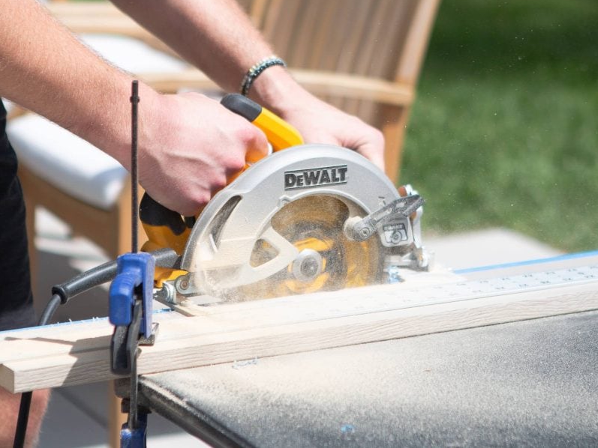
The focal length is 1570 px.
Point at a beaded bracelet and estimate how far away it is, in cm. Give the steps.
Position in the image: (259, 70)
Edges: (241, 87), (276, 57)
Size in the image = √((276 - 241)² + (87 - 57)²) = 46 px
True size ≈ 5.4 cm
Depth = focal length × true size / size in the image = 1570 × 5.4 / 46 = 184.3 cm
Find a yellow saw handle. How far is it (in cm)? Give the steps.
Position in the image: (181, 225)
Edges: (148, 251), (271, 113)
Size in the image = √((271 - 148)² + (251 - 113)²) = 185 px
True size ≈ 18.9 cm
Depth = focal length × true size / size in the image = 1570 × 18.9 / 185 = 160.4 cm
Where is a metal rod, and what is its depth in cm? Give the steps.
Position in the image: (135, 165)
Edges: (135, 81), (135, 251)
Size in the image = 251 - 81 = 170 px
True size ≈ 15.2 cm
Depth = focal length × true size / size in the image = 1570 × 15.2 / 170 = 140.4 cm
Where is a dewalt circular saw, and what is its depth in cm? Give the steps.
Position in the image: (289, 224)
Edges: (144, 247), (421, 205)
Size in the image = √((421 - 144)² + (247 - 205)²) = 280 px
True size ≈ 28.4 cm
Depth = focal length × true size / size in the image = 1570 × 28.4 / 280 = 159.2 cm
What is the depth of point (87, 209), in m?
2.411
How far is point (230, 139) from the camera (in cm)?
156.1
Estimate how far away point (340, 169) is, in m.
1.604
